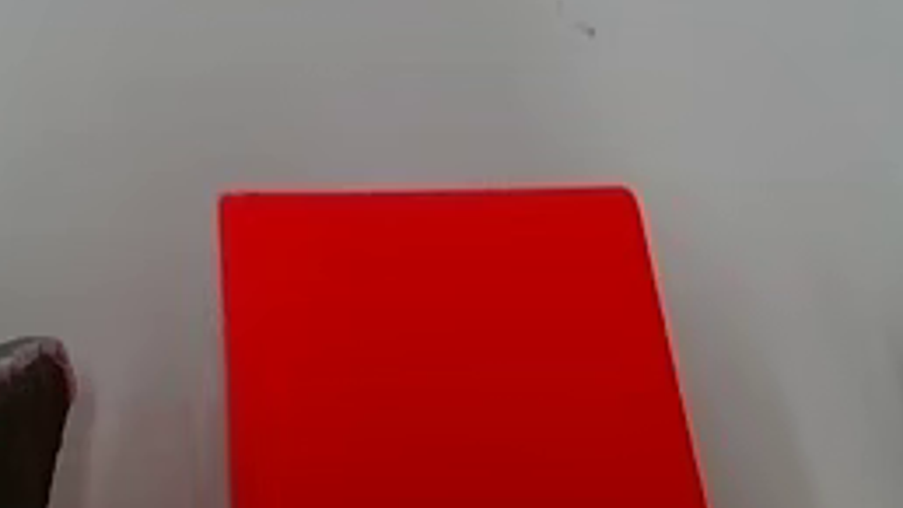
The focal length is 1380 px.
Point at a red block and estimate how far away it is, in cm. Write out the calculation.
Location: (463, 488)
Opposite edges: (232, 454), (687, 434)
Span in the image = √((687 - 232)² + (454 - 434)²) = 455 px
Physical span ≈ 2.9 cm
Distance from the camera = focal length × physical span / span in the image = 1380 × 2.9 / 455 = 8.8 cm
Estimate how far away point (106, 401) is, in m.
0.112
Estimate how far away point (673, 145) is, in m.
0.133
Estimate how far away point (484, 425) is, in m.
0.087
